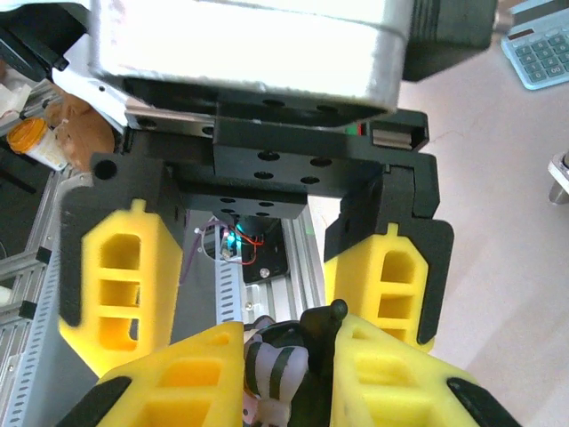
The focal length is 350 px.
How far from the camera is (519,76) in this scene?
507 millimetres

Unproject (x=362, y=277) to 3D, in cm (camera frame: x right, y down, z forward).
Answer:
(2.6, 2.1, 11.3)

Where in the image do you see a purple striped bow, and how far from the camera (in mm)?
(277, 371), 79 mm

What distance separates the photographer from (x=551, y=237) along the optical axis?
1.301 ft

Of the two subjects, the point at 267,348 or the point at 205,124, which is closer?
the point at 267,348

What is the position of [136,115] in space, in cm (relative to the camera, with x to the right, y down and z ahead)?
(-4.5, -3.0, 10.7)

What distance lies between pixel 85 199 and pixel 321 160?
0.227 ft

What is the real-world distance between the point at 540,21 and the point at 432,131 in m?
0.228

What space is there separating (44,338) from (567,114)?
0.879 metres

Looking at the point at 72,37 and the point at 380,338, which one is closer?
the point at 380,338

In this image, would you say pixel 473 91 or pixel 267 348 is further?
pixel 473 91

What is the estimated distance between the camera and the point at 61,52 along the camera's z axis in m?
0.339

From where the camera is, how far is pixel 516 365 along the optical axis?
35.0 cm

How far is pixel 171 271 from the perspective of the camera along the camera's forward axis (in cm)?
12.0

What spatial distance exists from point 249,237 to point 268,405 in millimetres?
450

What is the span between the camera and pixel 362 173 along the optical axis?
0.372 feet

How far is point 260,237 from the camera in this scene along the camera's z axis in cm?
52.6

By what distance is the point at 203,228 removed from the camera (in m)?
0.586
